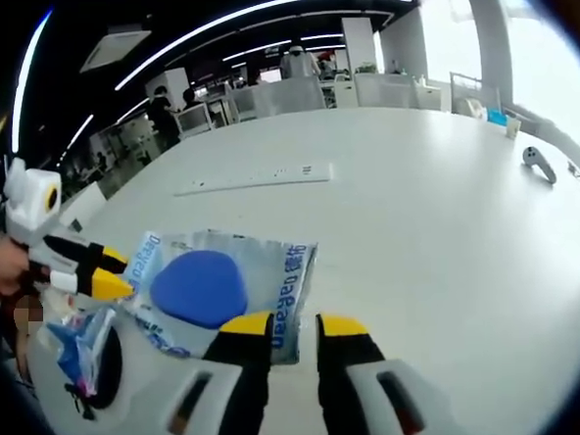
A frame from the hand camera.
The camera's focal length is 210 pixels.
closest to cam between the surface at (x=363, y=287) and the surface at (x=414, y=190)?
Answer: the surface at (x=363, y=287)
From the surface at (x=388, y=201), how far is the surface at (x=363, y=287)? Roughly is fine.
Answer: around 12 cm
Depth to the surface at (x=333, y=56), please. Roughly is fine.
Answer: around 406 cm
What depth would a depth sensor at the camera report for the surface at (x=388, y=201)? Roughly is fine.
Answer: around 23 cm
